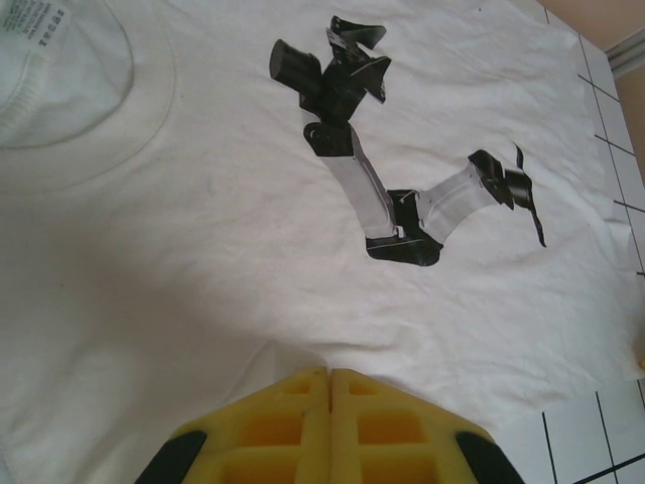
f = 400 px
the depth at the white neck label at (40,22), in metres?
0.200 metres.
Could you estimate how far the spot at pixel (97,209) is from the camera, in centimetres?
19.1 centimetres.
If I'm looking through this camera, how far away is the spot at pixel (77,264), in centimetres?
18.1 centimetres.
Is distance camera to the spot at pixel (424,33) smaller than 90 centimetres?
Yes.
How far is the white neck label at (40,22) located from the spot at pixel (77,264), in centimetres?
12.6 centimetres.
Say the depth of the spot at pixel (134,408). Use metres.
0.178 metres.
